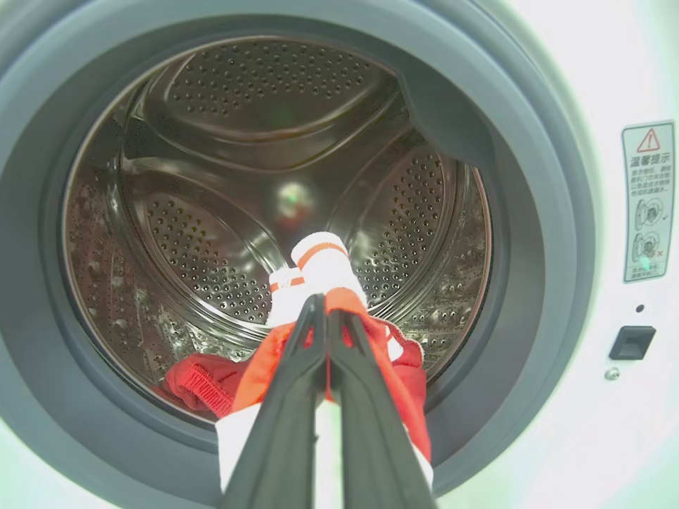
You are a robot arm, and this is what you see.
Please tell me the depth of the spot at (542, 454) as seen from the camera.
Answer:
roughly 223 millimetres
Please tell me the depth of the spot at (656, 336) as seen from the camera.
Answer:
roughly 184 millimetres
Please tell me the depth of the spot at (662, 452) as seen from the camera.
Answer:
roughly 205 millimetres
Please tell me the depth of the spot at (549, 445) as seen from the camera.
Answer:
roughly 219 millimetres
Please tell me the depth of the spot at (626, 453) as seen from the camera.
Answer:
roughly 212 millimetres
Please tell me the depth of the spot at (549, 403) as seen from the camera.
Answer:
roughly 211 millimetres
